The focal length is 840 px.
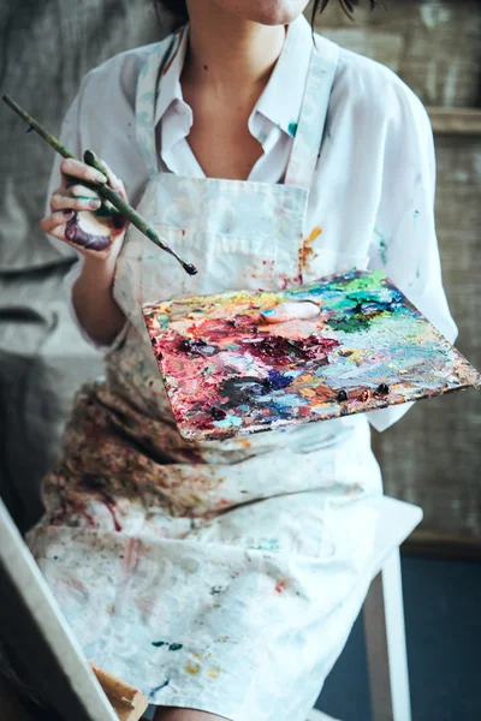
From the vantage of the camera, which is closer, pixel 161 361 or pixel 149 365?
pixel 161 361

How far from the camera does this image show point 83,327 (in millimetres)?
1115

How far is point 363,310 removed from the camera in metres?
0.83

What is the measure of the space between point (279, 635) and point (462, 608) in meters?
0.90

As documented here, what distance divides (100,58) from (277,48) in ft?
1.03

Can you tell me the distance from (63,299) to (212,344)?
65 cm

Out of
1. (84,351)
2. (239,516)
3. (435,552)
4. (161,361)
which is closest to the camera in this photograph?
(161,361)

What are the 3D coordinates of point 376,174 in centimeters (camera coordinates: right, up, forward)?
(16, 21, 96)

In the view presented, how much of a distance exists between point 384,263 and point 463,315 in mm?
477

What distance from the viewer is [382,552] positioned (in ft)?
3.41

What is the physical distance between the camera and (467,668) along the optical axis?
152cm

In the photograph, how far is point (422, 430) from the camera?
5.10ft

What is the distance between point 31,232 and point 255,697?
81 cm

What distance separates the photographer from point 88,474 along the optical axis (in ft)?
3.36

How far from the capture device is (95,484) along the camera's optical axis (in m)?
1.01

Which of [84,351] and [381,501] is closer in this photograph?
[381,501]

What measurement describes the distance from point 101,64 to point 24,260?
36 centimetres

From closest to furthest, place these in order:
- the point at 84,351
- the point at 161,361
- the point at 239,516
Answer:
the point at 161,361 < the point at 239,516 < the point at 84,351

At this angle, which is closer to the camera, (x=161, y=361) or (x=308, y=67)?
(x=161, y=361)

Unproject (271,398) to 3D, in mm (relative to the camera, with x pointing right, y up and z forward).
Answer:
(26, -33, 724)

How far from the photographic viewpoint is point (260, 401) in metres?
0.72

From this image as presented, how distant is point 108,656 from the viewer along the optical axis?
861 millimetres

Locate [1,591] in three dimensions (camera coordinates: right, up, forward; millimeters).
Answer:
(-141, -137, 496)
